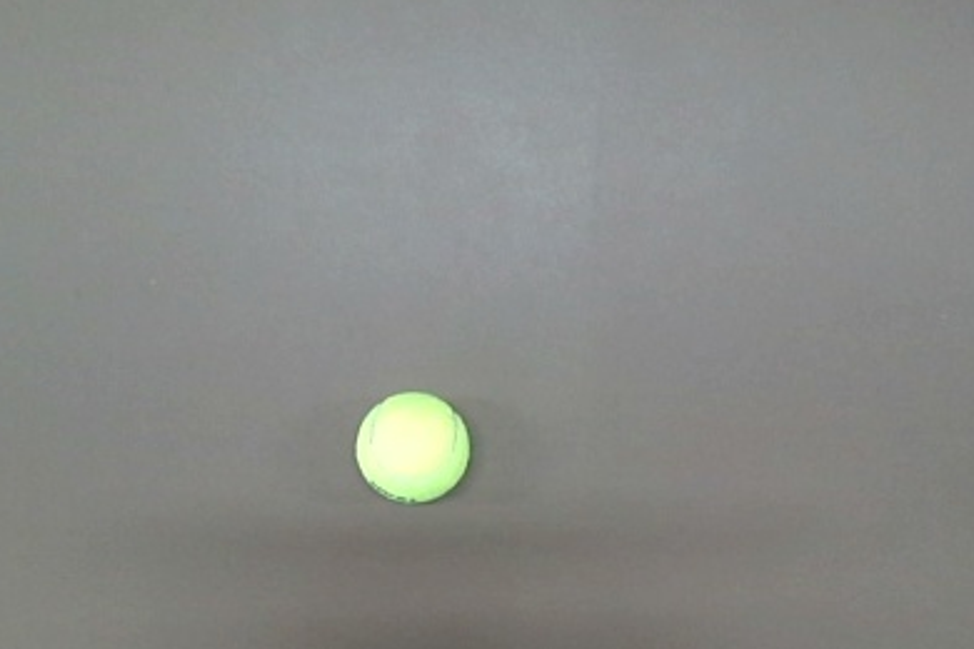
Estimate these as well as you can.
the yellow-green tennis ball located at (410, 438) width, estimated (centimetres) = 6
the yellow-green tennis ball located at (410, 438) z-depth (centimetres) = 56
